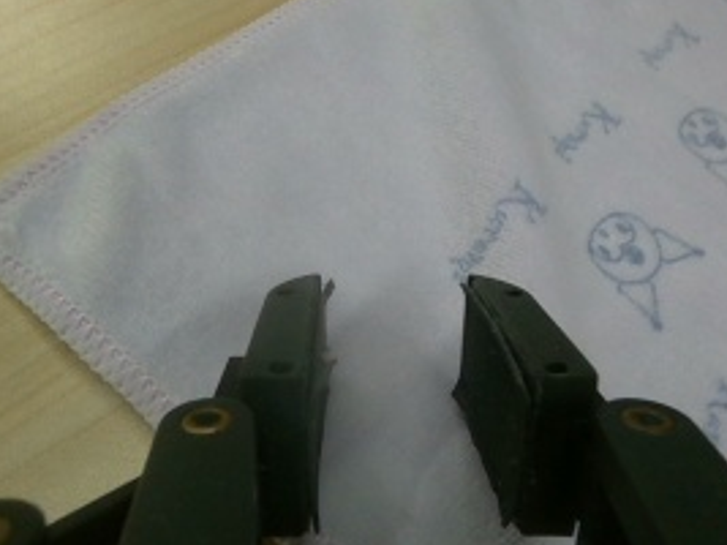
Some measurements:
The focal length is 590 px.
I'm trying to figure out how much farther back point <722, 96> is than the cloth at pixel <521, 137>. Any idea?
approx. 1.1 in
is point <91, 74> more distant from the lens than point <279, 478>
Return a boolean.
true
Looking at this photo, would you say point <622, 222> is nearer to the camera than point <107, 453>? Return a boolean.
false
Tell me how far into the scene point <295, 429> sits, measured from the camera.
approx. 2.8 in
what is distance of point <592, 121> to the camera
approx. 6.6 in
